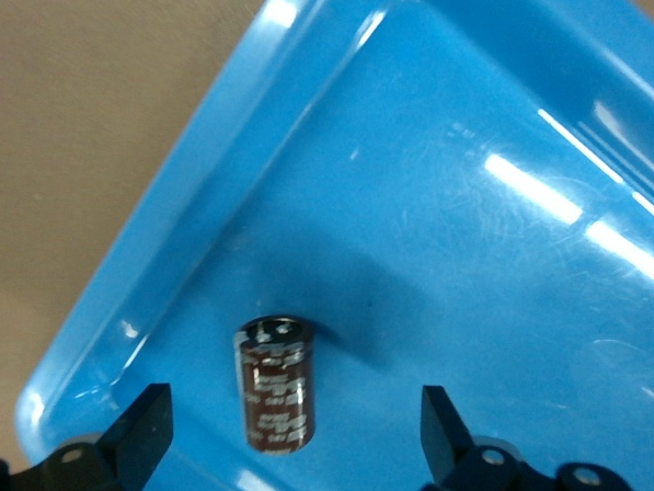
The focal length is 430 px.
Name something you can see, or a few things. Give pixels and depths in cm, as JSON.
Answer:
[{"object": "tray floor", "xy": [462, 255], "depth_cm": 16.1}, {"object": "dark brown electrolytic capacitor", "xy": [278, 389], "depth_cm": 14.9}]

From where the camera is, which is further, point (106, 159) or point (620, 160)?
point (106, 159)

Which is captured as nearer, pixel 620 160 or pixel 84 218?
pixel 620 160

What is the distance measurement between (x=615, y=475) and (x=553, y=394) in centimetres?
8.1

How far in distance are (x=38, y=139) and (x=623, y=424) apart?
263 millimetres

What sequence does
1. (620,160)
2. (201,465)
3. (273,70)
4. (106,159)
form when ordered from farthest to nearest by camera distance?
(201,465) → (106,159) → (620,160) → (273,70)

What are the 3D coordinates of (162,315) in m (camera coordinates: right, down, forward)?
(-0.070, 0.030, 0.179)

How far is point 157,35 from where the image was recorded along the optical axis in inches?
5.95

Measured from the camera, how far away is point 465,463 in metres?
0.103

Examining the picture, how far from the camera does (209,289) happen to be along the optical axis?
0.175m

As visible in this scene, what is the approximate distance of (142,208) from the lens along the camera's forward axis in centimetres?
13.6

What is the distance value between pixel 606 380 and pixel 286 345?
5.07 inches

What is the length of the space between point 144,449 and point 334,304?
0.083m

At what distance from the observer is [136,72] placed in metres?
0.156

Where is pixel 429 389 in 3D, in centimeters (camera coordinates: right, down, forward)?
(3.5, 4.9, 14.5)

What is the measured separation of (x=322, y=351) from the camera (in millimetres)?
178

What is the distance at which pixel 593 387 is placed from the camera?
0.558ft

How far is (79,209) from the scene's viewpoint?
173 mm
